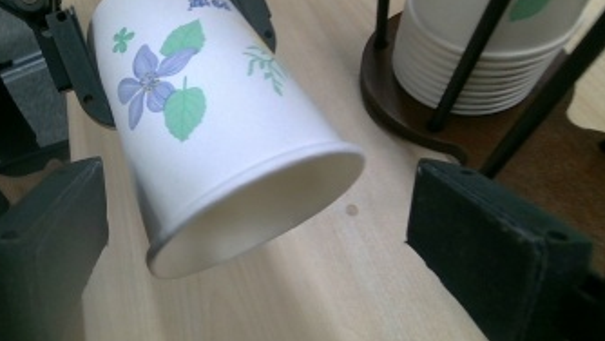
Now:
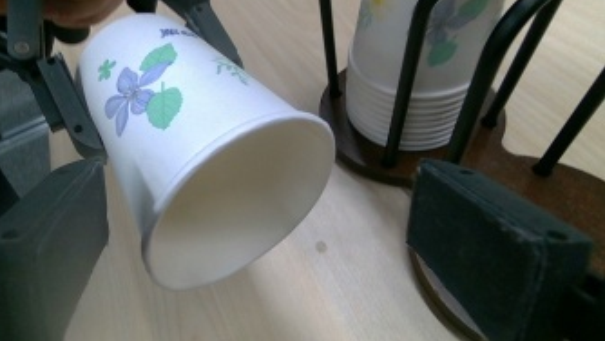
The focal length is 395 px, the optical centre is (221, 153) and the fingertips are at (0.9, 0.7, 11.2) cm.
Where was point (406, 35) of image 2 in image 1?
out of view
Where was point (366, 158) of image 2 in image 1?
[410, 119]
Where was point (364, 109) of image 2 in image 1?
[417, 65]
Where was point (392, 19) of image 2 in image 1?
out of view
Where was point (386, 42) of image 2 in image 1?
out of view
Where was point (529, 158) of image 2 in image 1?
[597, 133]
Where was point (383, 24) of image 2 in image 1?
out of view
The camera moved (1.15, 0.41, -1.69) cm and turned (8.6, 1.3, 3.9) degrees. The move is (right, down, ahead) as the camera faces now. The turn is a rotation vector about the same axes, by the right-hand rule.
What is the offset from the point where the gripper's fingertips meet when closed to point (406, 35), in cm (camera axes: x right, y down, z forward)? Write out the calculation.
In image 1: out of view, so can't triangulate
Depth by eye ≈ 17.5 cm
Right of the camera = (x - centre x) × depth / focal length = (406 - 221) × 17.5 / 395 = 8.2 cm
Down from the camera = (y - centre y) × depth / focal length = (35 - 153) × 17.5 / 395 = -5.2 cm
Offset = (right, down, depth) - fingertips = (8.2, -5.2, 17.5) - (0.9, 0.7, 11.2) = (7.3, -5.9, 6.3) cm
Between the fingers? no
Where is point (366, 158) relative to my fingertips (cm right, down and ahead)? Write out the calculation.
In image 1: (410, 119)
Lens distortion: small
Corrected for the turn = (410, 119) rotated by (-8.6, -1.3, -3.9) degrees = (398, 166)
Parallax in x = 398 - 366 = 32 px
Pixels from centre = 398 - 221 = 177 px
Depth = (focal length × move right - pixels from centre × move ahead) / parallax = (395 × 1.15 - 177 × (-1.69)) / 32 = (454.25 - (-299.13)) / 32 = 753.38 / 32 = 23.5 cm
Right of the camera = (x - centre x) × depth / focal length = (366 - 221) × 23.5 / 395 = 8.6 cm
Down from the camera = (y - centre y) × depth / focal length = (158 - 153) × 23.5 / 395 = 0.3 cm
Offset = (right, down, depth) - fingertips = (8.6, 0.3, 23.5) - (0.9, 0.7, 11.2) = (7.7, -0.4, 12.3) cm
Between the fingers? no
